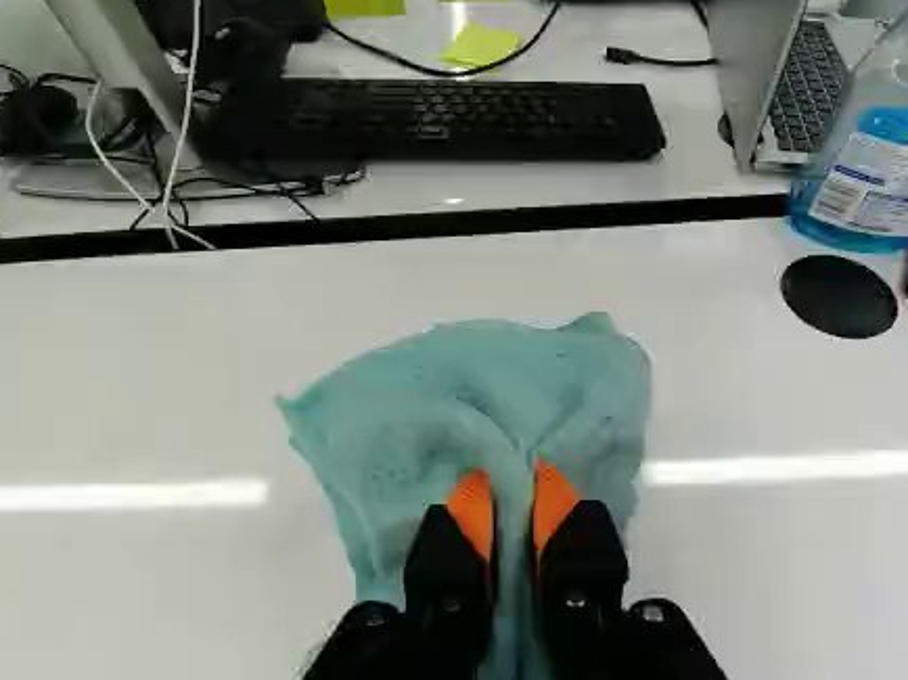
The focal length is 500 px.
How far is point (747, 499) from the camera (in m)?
0.322
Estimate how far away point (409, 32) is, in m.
0.613
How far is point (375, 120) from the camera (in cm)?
47.9
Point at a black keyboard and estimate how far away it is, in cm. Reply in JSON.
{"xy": [273, 120], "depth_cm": 47.5}
